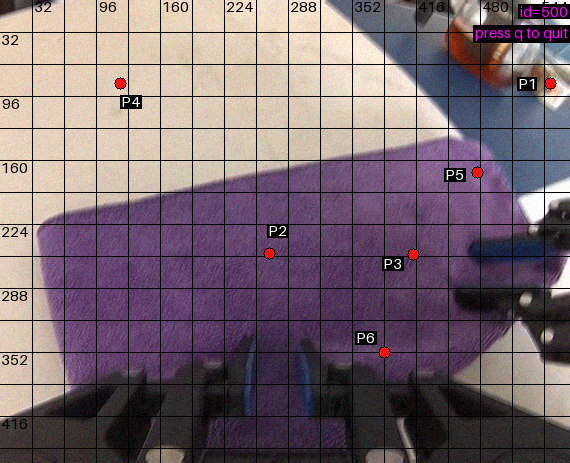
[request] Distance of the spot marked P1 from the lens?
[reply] ~48.5 centimeters
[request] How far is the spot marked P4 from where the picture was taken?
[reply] ~23.2 centimeters
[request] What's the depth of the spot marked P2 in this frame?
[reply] ~18.4 centimeters
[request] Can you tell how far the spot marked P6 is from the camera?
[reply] ~16.7 centimeters
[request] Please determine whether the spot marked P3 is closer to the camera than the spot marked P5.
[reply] Yes
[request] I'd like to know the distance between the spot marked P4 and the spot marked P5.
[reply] ~27.8 centimeters
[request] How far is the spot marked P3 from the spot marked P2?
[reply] ~8.8 centimeters
